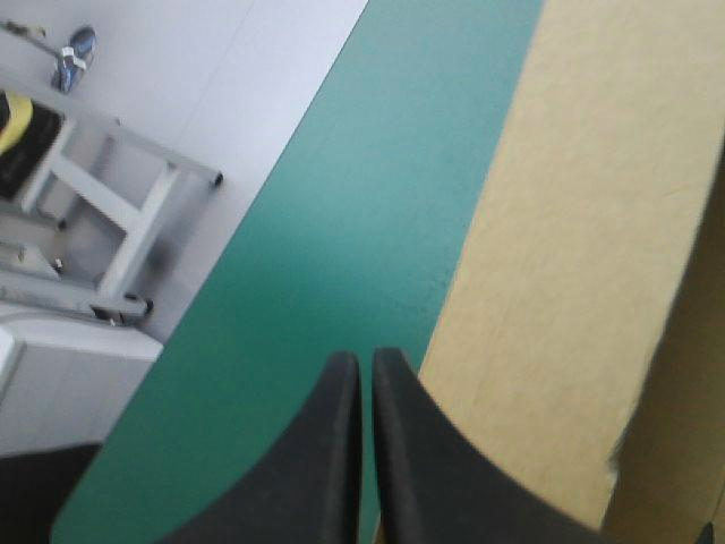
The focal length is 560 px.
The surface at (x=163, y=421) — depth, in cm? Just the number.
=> 64.3
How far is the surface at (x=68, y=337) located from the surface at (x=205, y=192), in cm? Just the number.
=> 72.4
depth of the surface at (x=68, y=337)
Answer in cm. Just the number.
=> 150.2
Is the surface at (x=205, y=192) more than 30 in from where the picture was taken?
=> yes
